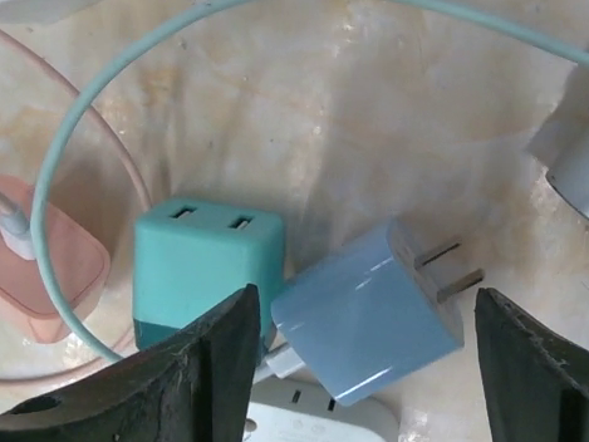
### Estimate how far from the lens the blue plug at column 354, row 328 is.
6.0 inches

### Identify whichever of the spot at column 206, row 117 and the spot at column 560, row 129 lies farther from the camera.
The spot at column 206, row 117

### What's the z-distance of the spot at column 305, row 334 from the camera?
6.2 inches

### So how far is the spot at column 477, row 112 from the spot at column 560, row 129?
1.0 inches

